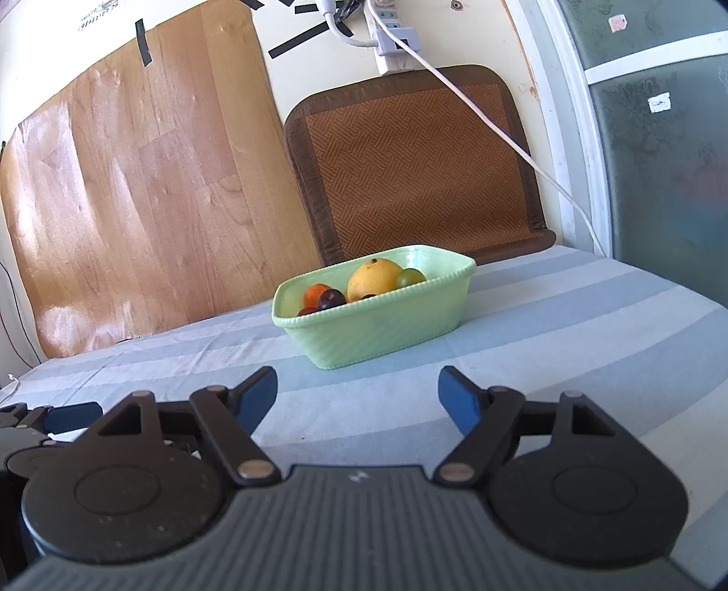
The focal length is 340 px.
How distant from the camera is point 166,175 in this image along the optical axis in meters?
0.496

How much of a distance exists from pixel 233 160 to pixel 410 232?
309 millimetres

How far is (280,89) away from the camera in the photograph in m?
0.464

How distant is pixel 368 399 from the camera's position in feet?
0.716

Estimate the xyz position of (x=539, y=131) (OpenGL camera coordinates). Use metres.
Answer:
(0.322, 0.284, -0.485)

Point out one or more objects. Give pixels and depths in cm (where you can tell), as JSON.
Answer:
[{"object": "white cable", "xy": [500, 132]}, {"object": "small orange fruit", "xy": [317, 290]}, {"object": "yellow-orange citrus", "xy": [374, 278], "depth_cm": 31.0}, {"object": "green bowl", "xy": [377, 328], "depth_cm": 25.3}]

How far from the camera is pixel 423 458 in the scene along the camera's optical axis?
0.156 metres

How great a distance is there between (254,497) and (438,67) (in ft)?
1.939

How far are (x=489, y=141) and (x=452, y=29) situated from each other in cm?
21.6

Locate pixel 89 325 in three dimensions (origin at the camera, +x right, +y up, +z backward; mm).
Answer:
(-582, -72, -563)

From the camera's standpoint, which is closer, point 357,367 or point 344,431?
point 344,431

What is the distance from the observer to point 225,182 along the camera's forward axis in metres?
0.504

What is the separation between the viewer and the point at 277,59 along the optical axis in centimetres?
44.7

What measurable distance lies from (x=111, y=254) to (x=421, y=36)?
694 millimetres

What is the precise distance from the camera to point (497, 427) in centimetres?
7.0

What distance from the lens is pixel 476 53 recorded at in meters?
0.444

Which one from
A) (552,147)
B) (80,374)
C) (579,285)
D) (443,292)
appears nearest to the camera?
(443,292)
